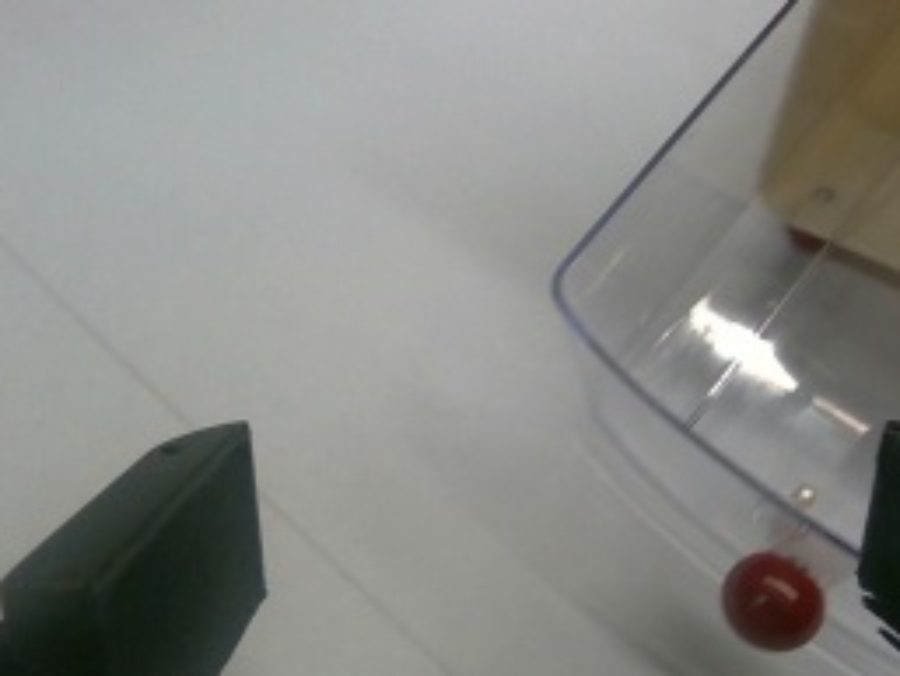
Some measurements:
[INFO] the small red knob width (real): 1.7 cm
